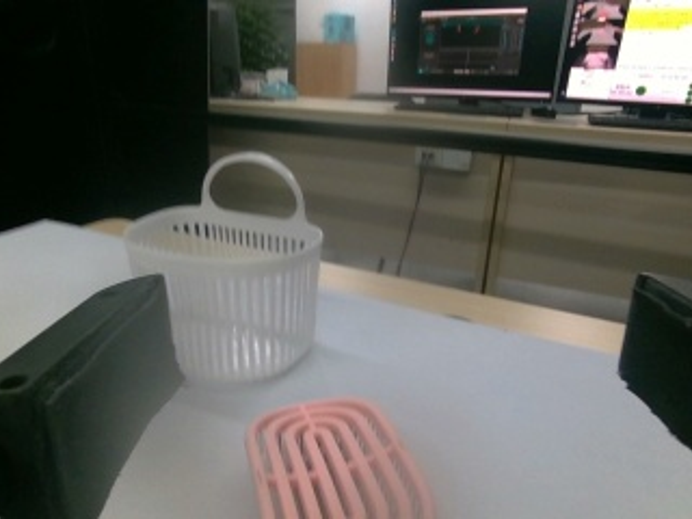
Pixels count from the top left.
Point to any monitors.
(589,50)
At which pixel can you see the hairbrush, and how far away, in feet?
The camera can't see the hairbrush from here.
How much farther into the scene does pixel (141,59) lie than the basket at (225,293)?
~3.5 ft
